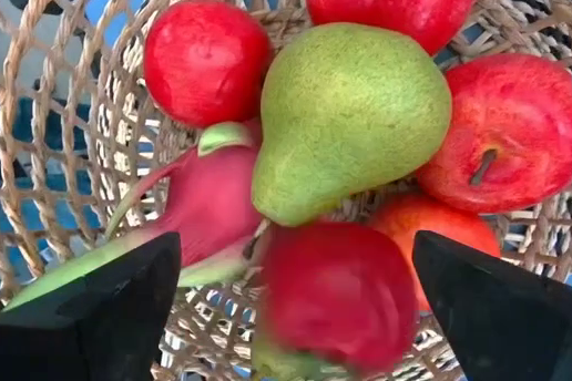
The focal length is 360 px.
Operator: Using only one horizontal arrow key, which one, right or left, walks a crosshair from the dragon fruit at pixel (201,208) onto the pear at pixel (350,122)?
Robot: right
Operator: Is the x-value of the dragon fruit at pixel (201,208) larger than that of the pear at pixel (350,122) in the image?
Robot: no
